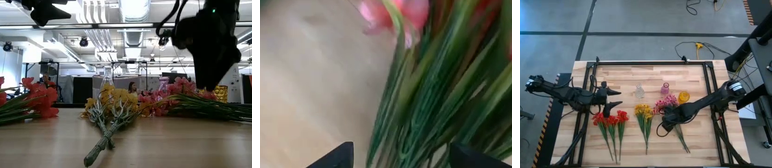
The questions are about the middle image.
**Teleop check — nudging the hand 0.5 in forward, would it still be short of the green stems at x=432, y=142?**
yes

**State the lateral offset of the green stems at x=432, y=142 with respect to the gripper tips. (Unit: inches) Digits only. Count right as positive.**
+0.8

